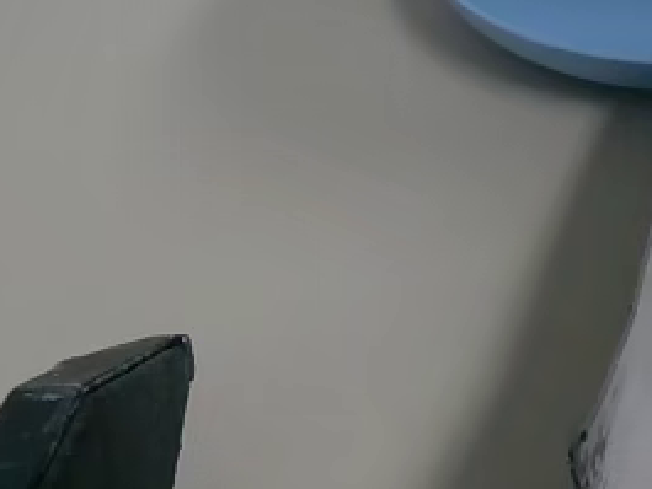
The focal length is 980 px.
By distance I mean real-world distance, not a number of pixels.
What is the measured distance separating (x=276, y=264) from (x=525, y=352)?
73 mm

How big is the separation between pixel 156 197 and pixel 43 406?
0.218m

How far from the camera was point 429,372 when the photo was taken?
23.4 cm

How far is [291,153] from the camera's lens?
297 mm

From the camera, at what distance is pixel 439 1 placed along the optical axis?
0.341m

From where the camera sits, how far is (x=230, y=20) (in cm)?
35.1

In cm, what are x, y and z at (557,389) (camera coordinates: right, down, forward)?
(5.5, 3.4, 22.5)

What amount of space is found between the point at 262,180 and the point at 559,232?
0.089 metres

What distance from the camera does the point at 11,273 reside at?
0.921ft

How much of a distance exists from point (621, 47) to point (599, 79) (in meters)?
0.021

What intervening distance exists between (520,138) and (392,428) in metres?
0.104

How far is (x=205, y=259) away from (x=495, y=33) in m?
0.113

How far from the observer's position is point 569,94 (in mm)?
295

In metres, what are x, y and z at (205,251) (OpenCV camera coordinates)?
(-0.033, 0.002, 0.274)

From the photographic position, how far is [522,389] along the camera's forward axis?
8.92 inches

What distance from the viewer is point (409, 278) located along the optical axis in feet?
0.839

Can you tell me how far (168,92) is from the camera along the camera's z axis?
0.328 m

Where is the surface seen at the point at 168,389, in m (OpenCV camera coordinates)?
(-0.016, 0.015, 0.100)
